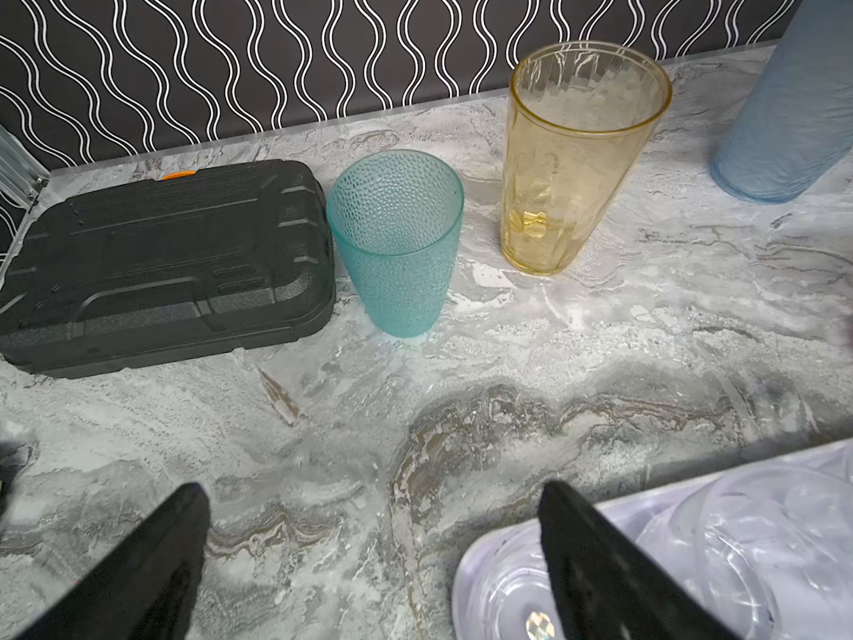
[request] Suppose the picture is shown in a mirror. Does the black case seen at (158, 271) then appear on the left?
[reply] No
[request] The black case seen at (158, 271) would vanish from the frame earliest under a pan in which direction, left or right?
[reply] Right
